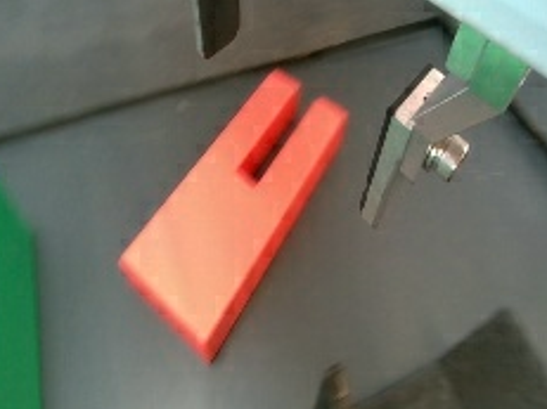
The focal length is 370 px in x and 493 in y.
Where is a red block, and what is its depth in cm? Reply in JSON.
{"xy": [202, 256], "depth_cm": 20.3}
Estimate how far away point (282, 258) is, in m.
0.231
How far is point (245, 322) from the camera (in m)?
0.211
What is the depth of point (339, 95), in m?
0.302
